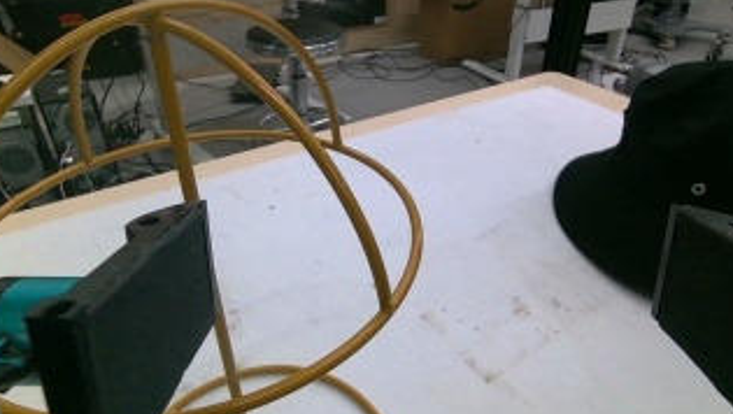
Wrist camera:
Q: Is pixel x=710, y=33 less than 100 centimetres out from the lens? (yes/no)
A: no
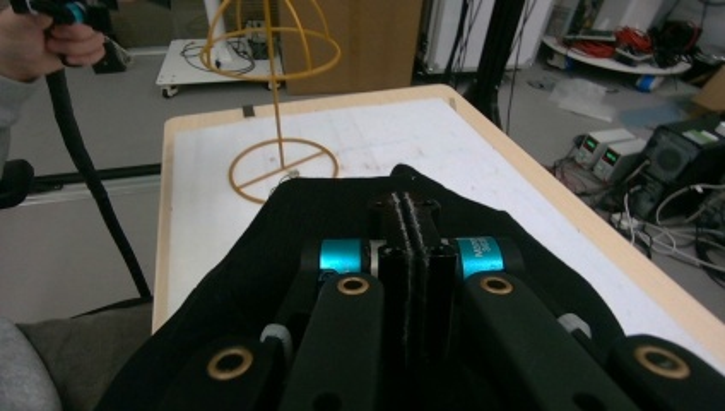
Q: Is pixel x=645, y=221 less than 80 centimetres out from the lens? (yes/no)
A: no
